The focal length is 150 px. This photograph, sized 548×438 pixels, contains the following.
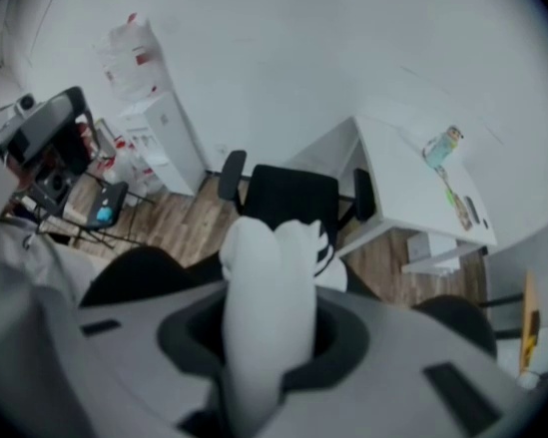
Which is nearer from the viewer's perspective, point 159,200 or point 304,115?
point 304,115

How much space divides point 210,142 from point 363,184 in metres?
1.082

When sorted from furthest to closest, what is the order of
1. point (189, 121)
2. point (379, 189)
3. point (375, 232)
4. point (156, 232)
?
point (156, 232) > point (189, 121) > point (375, 232) > point (379, 189)

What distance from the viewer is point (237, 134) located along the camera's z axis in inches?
36.09

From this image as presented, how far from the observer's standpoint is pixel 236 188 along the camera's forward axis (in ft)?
1.890

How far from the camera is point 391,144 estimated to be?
540 mm

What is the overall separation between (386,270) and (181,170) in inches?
71.72

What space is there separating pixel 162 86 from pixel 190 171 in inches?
26.82

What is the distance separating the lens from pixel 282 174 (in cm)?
81.3

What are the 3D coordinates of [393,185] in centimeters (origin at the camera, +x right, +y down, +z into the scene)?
(41.3, -10.8, 43.6)

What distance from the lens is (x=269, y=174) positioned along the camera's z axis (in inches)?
31.94

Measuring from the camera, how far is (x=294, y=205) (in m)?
0.739

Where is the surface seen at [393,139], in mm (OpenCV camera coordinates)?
(586, -370, 562)

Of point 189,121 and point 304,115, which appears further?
point 189,121

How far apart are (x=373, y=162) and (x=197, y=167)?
1308 mm

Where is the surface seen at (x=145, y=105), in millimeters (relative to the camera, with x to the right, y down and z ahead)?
(-731, -638, 539)

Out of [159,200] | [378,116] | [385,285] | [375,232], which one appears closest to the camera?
[375,232]

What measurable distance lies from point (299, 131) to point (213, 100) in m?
0.568

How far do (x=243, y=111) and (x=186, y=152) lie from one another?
573 mm

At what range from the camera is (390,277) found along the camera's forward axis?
3.387 ft

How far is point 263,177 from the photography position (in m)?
0.802

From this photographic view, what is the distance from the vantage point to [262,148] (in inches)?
39.06

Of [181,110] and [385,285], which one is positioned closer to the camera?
[181,110]
